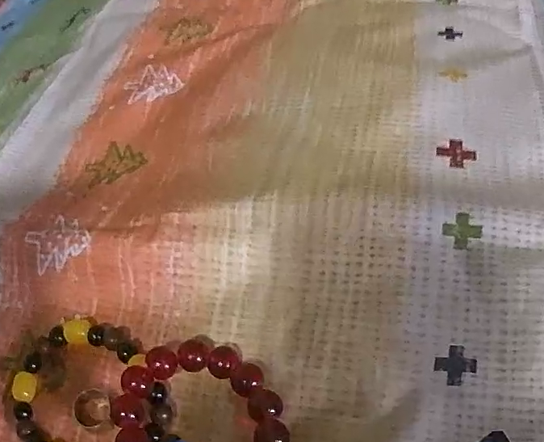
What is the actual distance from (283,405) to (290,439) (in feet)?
0.04

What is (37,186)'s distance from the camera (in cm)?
28.6

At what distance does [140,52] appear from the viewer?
13.76 inches

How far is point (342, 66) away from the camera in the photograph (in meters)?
0.29

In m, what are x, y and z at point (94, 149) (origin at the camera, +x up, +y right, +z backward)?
(0.047, -0.111, -0.295)

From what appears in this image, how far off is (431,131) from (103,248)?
17.1 centimetres

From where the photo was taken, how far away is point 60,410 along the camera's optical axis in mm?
196

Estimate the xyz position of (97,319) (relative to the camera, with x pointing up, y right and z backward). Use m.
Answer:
(-0.043, -0.083, -0.220)

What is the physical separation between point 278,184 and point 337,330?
0.246ft

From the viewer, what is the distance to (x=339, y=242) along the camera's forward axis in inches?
8.24

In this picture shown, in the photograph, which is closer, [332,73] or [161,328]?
[161,328]

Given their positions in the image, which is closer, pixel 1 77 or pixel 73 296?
pixel 73 296

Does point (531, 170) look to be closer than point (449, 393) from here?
No

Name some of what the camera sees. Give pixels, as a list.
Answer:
- red bracelet (214, 424)

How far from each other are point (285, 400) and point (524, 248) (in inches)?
4.53

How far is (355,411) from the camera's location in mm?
170

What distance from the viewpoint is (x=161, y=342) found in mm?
207

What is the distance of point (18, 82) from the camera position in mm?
376
